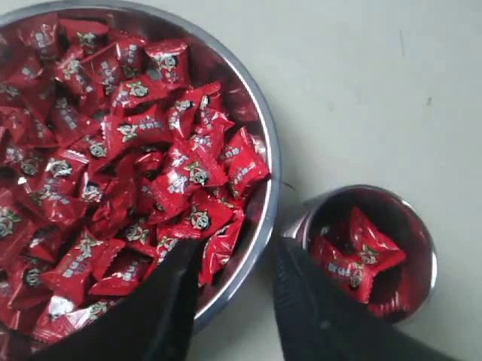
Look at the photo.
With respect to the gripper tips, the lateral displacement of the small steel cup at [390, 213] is 8 cm to the right.
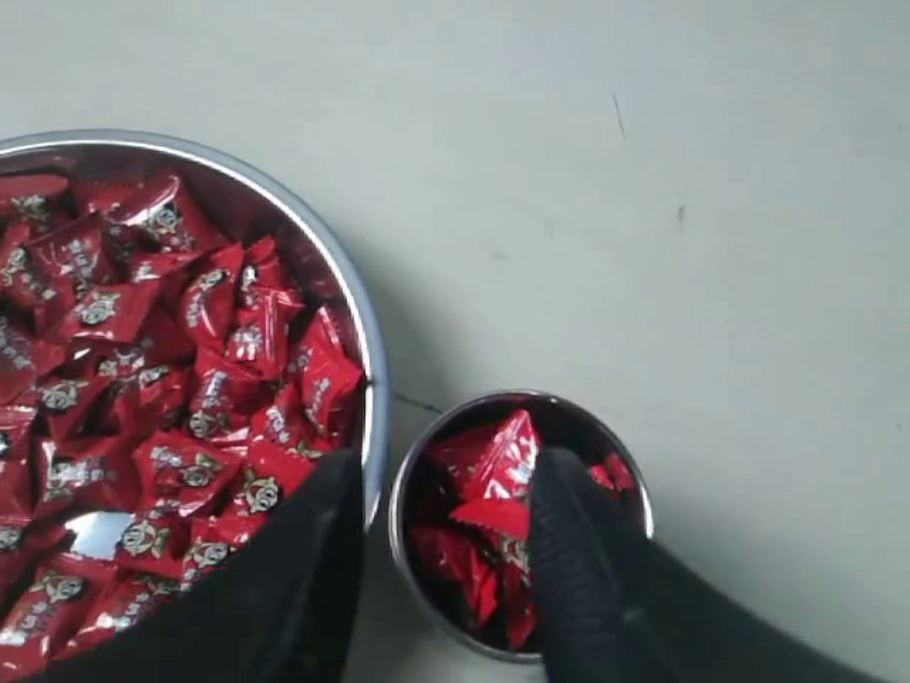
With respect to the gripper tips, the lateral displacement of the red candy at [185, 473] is 9 cm to the left.
